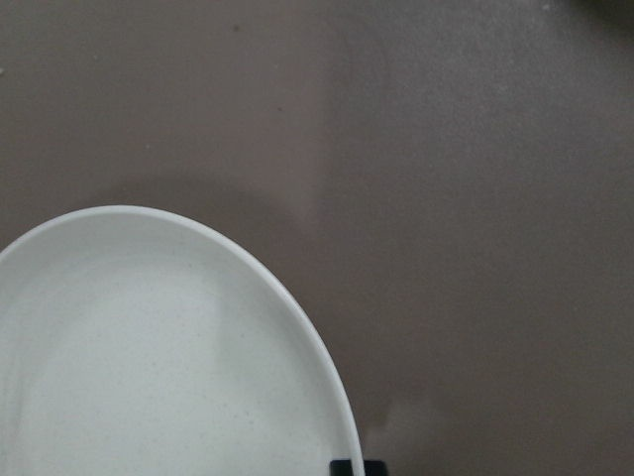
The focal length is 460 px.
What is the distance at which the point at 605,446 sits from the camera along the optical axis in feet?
0.57

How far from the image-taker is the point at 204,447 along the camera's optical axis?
0.653 ft

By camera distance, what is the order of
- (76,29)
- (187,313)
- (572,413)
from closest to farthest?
(572,413) → (187,313) → (76,29)

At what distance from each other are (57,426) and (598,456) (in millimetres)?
233

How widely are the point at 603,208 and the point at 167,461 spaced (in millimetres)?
211

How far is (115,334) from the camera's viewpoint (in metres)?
0.21

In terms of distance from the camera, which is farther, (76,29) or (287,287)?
(76,29)

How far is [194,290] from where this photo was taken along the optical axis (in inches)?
7.92

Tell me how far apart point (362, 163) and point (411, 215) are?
31 millimetres

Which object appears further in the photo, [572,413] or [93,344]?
[93,344]

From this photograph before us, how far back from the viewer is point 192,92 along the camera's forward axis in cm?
21.3

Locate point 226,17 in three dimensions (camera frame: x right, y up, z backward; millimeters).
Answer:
(-43, 102, -212)

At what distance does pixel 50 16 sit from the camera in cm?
23.0

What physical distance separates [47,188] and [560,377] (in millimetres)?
245

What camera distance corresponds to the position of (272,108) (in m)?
0.21

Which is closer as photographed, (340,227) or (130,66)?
(340,227)

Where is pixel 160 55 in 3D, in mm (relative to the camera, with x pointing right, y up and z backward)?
(-75, 86, -218)

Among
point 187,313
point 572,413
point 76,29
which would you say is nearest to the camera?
point 572,413

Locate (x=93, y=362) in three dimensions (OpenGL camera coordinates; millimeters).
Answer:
(-104, -58, -212)

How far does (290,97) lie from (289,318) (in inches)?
3.83

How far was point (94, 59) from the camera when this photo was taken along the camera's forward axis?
0.735 ft

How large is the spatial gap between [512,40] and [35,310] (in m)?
0.24

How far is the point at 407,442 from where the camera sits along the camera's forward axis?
0.611 ft
